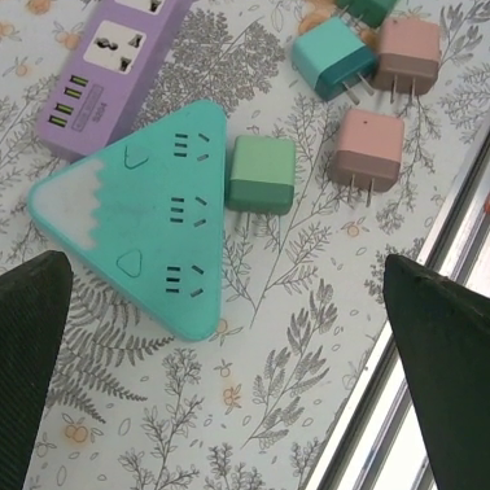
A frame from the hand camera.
Is the teal two-port plug at pixel column 331, row 56 within 4 centimeters of the gripper's line of approach? (yes/no)

No

Is the green plug at pixel column 261, row 184 within 4.8 centimeters of the gripper's line of approach? (yes/no)

No

What side-to-side motion aligns the claw with the teal triangular socket at pixel column 135, row 208 (cm)? Use a full sentence.

The left-right offset of the teal triangular socket at pixel column 135, row 208 with respect to the end effector is 5.3 centimeters left.

Depth to the purple power strip at pixel column 91, row 108, please. Use cm. Use a full sentence.

The camera is separated from the purple power strip at pixel column 91, row 108 by 33.0 centimeters.

fingertips to the teal two-port plug at pixel column 331, row 56, forward component along the gripper's axis only (cm)? Use a full sentence.

Looking down the gripper's axis, the fingertips are behind the teal two-port plug at pixel column 331, row 56 by 21.6 centimeters.

what's the side-to-side gap from the fingers to the purple power strip at pixel column 91, row 108
Use cm. Use a full sentence.

I need to move sideways to line up with the purple power strip at pixel column 91, row 108, and the move is 8.8 centimeters left.

